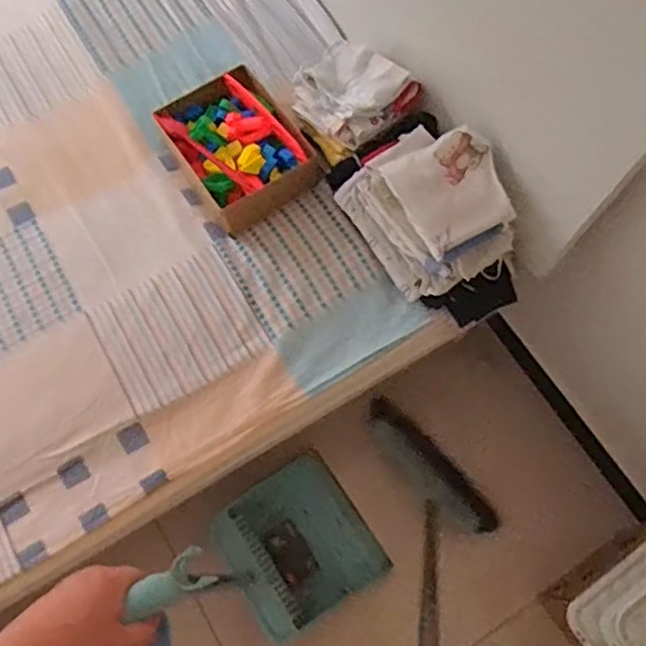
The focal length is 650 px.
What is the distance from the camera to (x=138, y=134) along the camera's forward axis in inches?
40.83

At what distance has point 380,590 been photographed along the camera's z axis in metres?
1.206

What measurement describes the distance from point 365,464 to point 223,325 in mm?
515

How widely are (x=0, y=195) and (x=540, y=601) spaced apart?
1240mm

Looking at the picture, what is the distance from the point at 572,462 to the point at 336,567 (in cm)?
51.7

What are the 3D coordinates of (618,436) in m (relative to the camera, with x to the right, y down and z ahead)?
(0.556, 0.214, 1.222)

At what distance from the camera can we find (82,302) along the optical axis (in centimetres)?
95.0

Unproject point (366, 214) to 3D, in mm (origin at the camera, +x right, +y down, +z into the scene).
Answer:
(61, -155, 925)

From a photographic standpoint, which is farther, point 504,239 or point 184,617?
point 184,617

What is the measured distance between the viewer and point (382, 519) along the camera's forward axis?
1.275 meters

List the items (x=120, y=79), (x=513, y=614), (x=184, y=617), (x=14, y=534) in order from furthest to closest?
1. (x=513, y=614)
2. (x=184, y=617)
3. (x=120, y=79)
4. (x=14, y=534)

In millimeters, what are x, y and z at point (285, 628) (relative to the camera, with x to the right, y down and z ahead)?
(-68, 561, 1195)

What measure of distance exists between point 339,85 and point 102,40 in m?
0.440

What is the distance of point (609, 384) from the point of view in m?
1.228

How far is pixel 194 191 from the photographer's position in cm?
100.5

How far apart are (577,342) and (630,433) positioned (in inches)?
7.55

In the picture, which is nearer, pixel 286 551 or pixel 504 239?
pixel 504 239

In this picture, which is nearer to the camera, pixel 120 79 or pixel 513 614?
pixel 120 79

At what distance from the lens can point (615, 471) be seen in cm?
123.6

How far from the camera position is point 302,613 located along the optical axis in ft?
3.954

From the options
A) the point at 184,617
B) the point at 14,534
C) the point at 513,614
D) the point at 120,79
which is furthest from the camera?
the point at 513,614

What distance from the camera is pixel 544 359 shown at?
1321 mm

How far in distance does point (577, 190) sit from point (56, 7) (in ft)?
3.087
